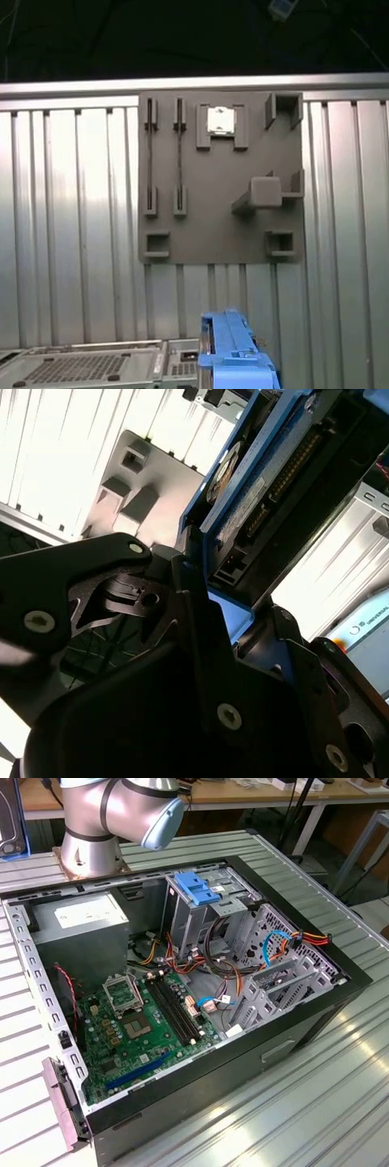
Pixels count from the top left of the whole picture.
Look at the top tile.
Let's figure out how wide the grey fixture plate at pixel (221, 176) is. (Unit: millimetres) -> 201 mm
